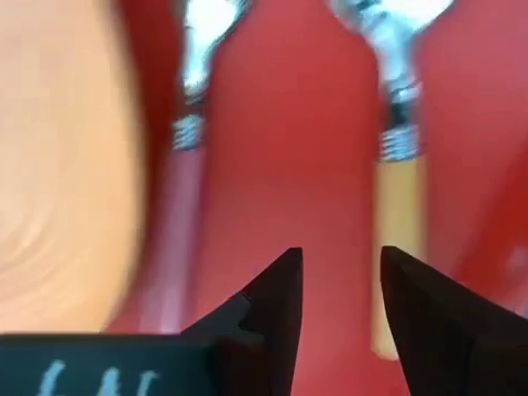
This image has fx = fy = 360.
To touch the spoon at (x=398, y=204), the robot must shift its gripper 2.1 cm right, 1.2 cm up and 1.8 cm forward.
Along its own axes, the gripper should go toward the fork at (x=176, y=209) by 5.8 cm left and 0.7 cm up.
The along-axis distance from the fingertips to the fork at (x=176, y=209) works out to 2.4 cm.
